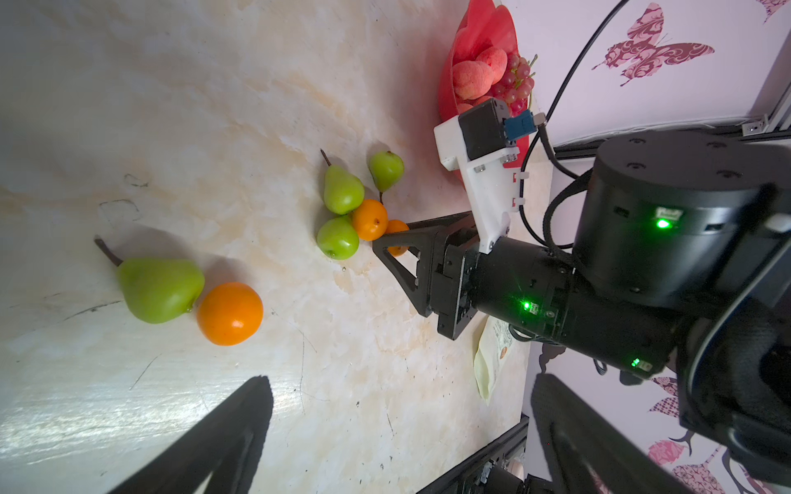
Could the gripper sweep through the whole right half of the photo and hit the lone pear @ column 161, row 288? Answer: no
If the camera had to dodge the lone orange @ column 230, row 313, which way should it dodge, left or right? Answer: right
Which sideways error, right or left from the camera's view, does the lone orange @ column 230, row 313 have when the gripper is the reference? Answer: left
In the camera's view, which way, left or right, should the lone pear @ column 161, row 288 be pushed to move it away from the gripper? Answer: left
